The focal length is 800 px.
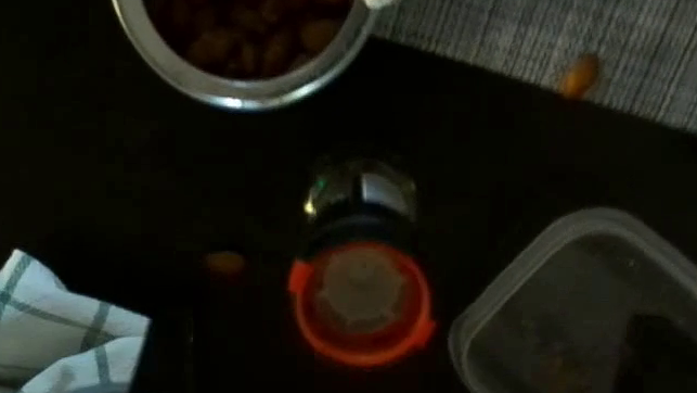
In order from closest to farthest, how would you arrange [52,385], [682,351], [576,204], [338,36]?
[682,351], [338,36], [52,385], [576,204]

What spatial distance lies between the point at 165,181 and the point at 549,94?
16.1cm

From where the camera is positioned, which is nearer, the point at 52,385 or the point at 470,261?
the point at 52,385

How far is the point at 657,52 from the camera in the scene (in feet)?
1.074

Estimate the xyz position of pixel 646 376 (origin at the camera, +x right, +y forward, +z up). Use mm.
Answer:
(55, 155, -34)

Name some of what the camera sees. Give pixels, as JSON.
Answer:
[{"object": "clear plastic tub", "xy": [592, 336]}]

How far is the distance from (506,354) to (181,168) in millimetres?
162

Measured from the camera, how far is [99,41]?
0.324 metres

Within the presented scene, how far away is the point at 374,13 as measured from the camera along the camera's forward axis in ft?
0.840

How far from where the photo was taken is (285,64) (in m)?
0.271

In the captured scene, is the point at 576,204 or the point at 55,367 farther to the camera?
the point at 576,204

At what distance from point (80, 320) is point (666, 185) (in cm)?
24.4

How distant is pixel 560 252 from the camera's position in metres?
0.338

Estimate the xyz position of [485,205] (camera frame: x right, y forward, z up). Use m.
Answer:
(0.056, 0.345, -0.004)

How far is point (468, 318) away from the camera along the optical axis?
335mm

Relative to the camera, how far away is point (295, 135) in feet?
1.101

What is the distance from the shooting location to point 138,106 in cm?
33.2

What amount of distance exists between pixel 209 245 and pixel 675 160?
19.4 cm
